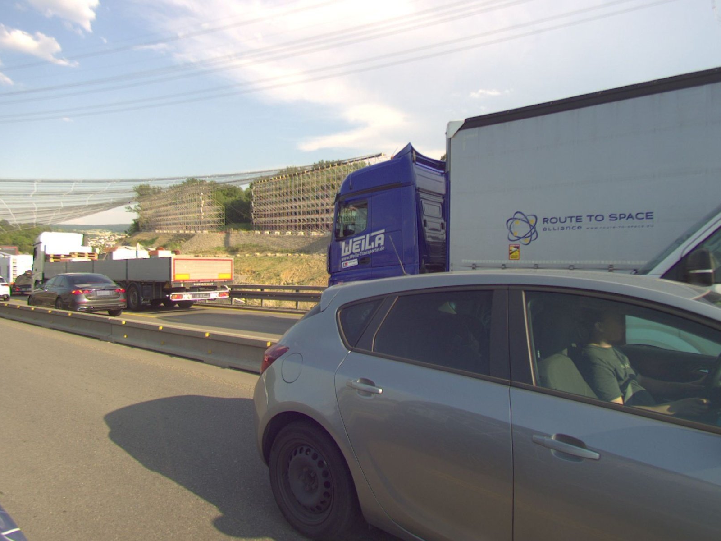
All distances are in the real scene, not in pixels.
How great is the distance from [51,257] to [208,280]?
12.9 m

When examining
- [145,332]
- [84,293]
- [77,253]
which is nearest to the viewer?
[145,332]

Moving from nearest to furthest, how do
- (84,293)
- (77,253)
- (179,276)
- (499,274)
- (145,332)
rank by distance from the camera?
1. (499,274)
2. (145,332)
3. (84,293)
4. (179,276)
5. (77,253)

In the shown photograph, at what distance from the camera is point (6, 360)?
7.18m

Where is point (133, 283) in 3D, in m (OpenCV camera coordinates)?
(-8.66, 0.49, 16.67)

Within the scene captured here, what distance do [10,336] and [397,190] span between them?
968 centimetres

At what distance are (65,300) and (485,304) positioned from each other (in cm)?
1487

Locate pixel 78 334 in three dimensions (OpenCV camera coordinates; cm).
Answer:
(-666, 146, 1021)

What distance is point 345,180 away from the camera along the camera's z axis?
9986 millimetres

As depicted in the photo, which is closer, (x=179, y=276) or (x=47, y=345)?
(x=47, y=345)

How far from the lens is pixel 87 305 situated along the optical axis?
13.0 m

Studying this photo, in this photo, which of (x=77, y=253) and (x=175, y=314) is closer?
(x=175, y=314)

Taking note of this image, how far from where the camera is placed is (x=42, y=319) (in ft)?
39.7

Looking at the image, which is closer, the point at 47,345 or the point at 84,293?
the point at 47,345

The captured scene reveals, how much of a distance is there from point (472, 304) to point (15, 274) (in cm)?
3650

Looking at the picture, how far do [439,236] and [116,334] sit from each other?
7.15m

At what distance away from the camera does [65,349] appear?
328 inches

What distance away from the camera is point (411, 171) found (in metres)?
8.77

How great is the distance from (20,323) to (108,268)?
16.7ft

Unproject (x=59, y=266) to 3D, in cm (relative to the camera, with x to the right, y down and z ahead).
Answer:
(-1508, -20, 2160)

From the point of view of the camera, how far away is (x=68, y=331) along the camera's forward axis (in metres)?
10.6

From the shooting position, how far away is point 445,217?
8600 millimetres

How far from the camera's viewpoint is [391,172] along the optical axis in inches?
356
